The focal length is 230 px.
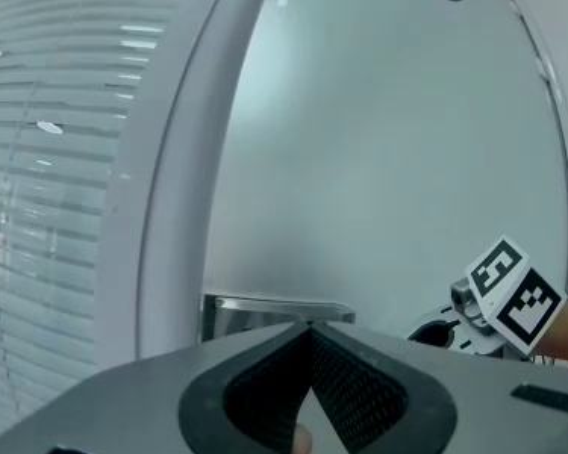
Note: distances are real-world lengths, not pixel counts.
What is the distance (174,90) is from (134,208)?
96mm

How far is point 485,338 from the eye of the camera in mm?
158

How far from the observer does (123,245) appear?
15.3 centimetres

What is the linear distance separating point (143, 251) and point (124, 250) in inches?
0.60

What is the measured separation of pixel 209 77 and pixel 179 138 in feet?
0.19

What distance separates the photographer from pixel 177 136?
0.16 meters

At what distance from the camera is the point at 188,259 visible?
0.16 meters

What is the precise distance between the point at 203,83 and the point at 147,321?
0.19 m

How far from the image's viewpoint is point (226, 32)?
16.2cm

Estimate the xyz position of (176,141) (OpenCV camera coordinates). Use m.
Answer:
(-0.081, -0.063, 0.156)

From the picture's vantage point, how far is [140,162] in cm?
15.2

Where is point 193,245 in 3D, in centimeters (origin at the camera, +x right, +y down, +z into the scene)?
(-6.7, 1.4, 16.4)

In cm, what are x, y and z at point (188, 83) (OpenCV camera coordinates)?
(-7.8, -11.2, 15.7)

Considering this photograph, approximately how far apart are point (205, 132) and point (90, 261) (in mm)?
146

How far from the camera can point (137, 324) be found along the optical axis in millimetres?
155

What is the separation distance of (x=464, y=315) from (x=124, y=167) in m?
0.34

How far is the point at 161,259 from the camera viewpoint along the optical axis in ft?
0.51

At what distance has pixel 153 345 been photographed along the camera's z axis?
157 mm
